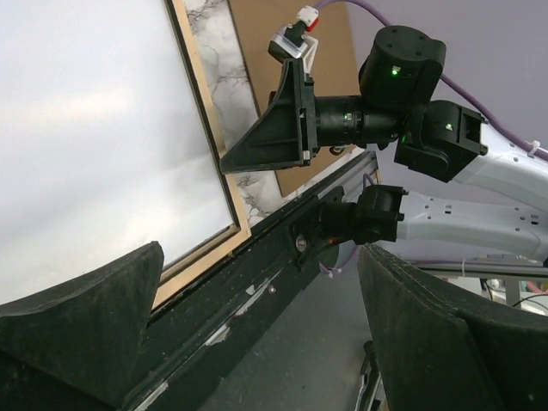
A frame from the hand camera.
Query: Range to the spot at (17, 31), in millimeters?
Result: 257
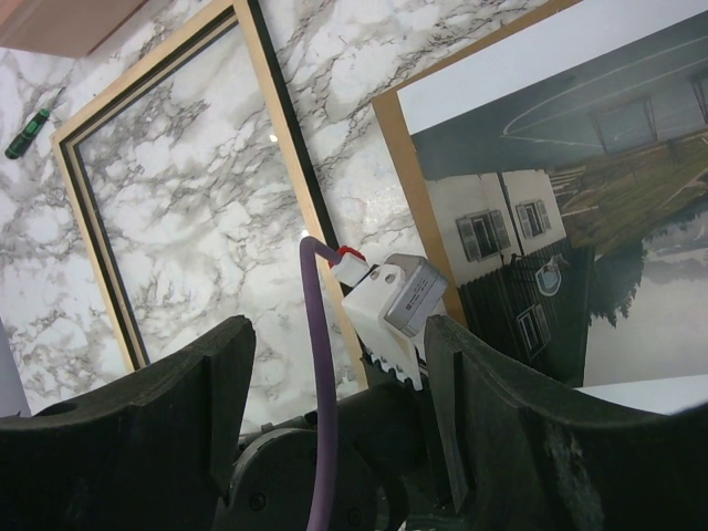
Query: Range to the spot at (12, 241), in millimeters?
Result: 649
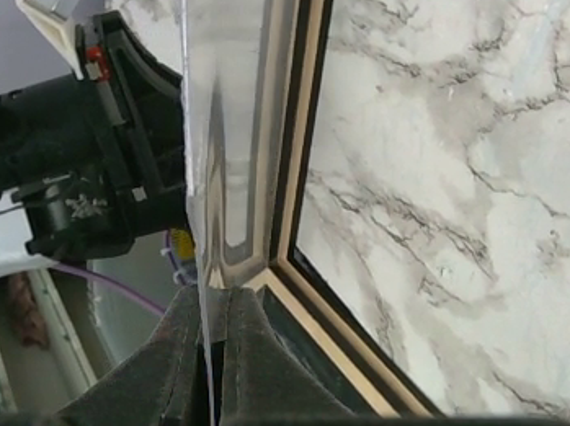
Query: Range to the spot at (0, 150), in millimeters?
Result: 356
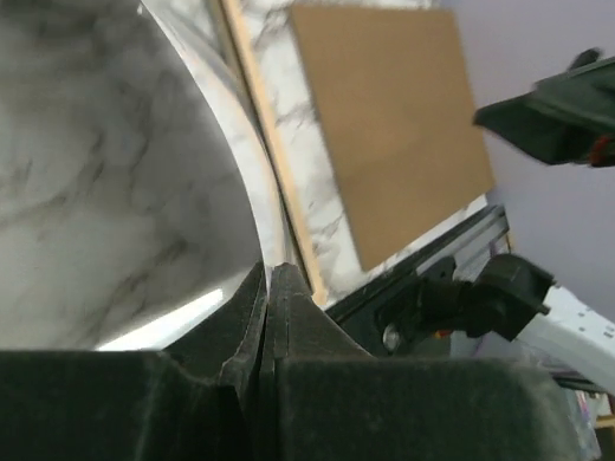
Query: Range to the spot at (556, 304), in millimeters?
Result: 490
